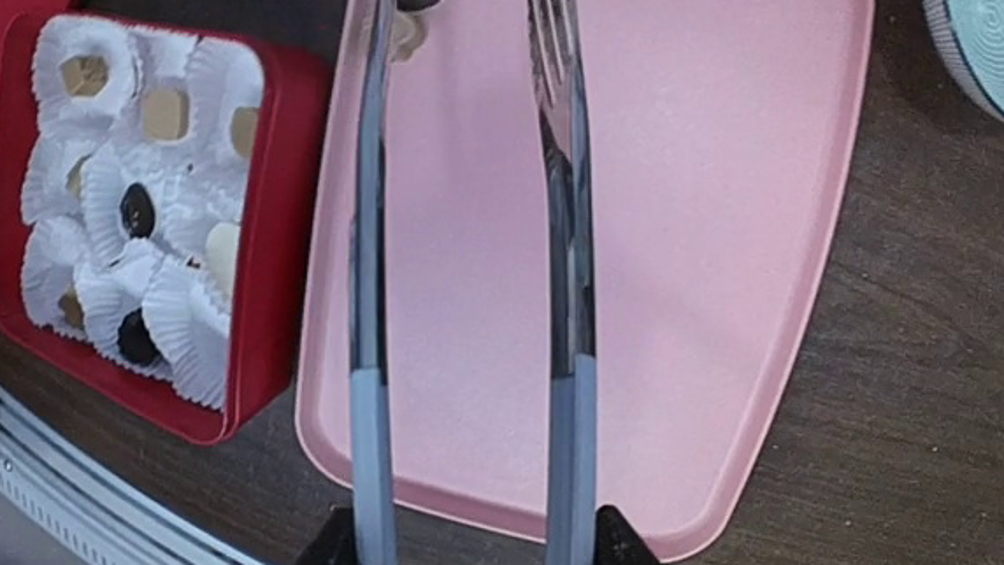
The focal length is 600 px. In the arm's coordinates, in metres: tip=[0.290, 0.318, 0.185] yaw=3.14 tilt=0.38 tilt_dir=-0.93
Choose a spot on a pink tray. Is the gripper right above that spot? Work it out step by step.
Pink tray: pixel (725, 35)
Going straight down, the gripper lands at: (564, 297)
Error right in the picture: about 0.070 m
Error up in the picture: about 0.111 m
Picture right, in the arm's axes = (cos(yaw), sin(yaw)) = (cos(3.14), sin(3.14)) = (-1.000, 0.002)
Picture up, in the arm's axes = (-sin(yaw), cos(yaw)) = (-0.002, -1.000)
Move = error right * picture right + error up * picture up = 0.070 * (-1.000, 0.002) + 0.111 * (-0.002, -1.000) = (-0.070, -0.111) m
New position = tip + move = (0.290, 0.318) + (-0.070, -0.111) = (0.220, 0.207) m
Distance to move = sqrt((-0.070)^2 + (-0.111)^2) = 0.131 m
Lined up (within 0.02 m)? 0.131 >= 0.02, so no
